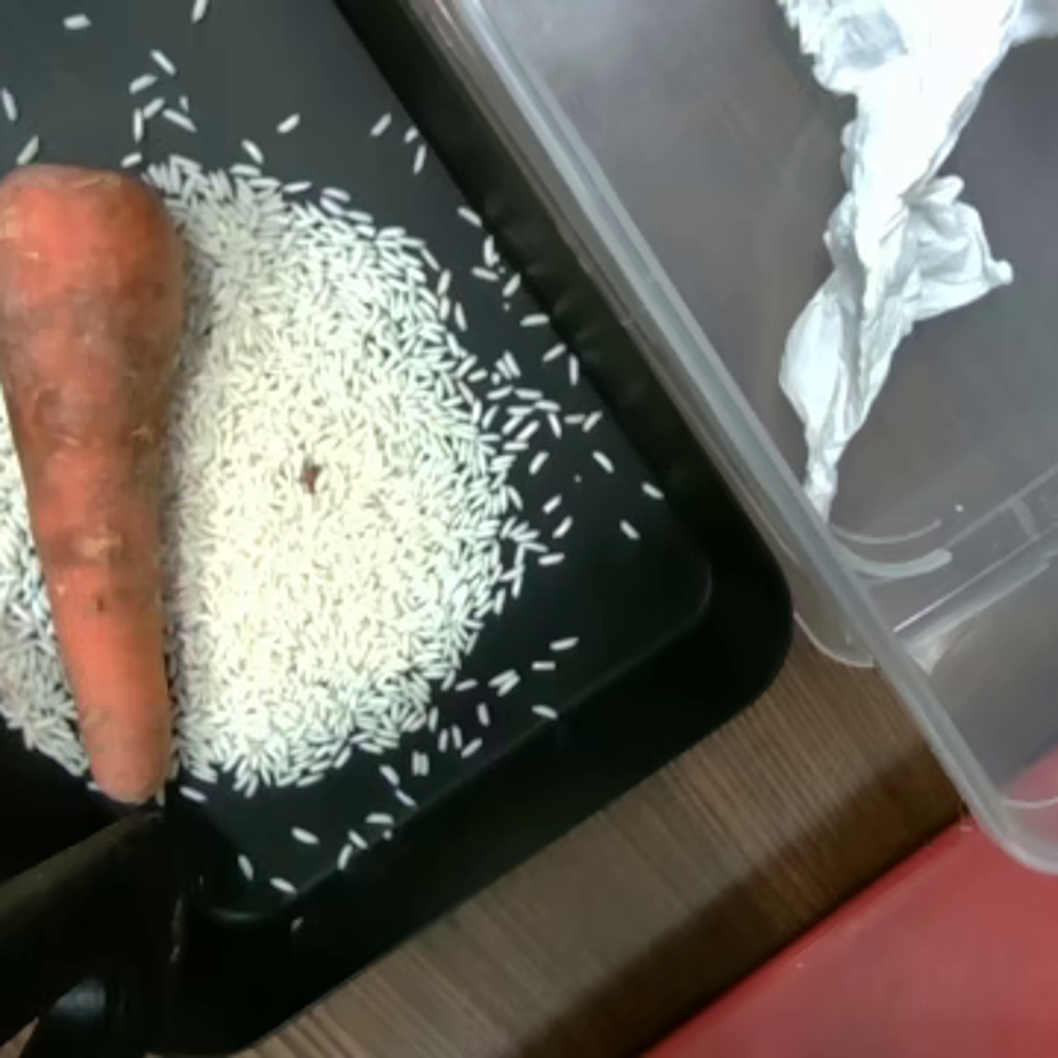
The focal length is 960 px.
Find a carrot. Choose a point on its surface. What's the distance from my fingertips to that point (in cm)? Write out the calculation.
Where the fingertips would meet: pixel (641, 868), depth ≈ 9.5 cm
Carrot: pixel (77, 248), depth ≈ 18.4 cm
Forward = object depth − fingertip depth = 18.4 − 9.5 = 8.9 cm
Right of the fingertips ≈ -11.1 cm
Down from the fingertips ≈ -8.9 cm
Distance = √(forward² + right² + down²) = √(8.9² + (-11.1)² + (-8.9)²) = 16.8 cm
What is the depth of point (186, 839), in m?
0.249
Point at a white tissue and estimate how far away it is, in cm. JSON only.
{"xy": [906, 54], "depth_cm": 20.3}
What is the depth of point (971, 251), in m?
0.235
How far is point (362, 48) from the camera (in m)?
0.219
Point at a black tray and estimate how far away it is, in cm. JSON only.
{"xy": [686, 612], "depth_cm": 25.7}
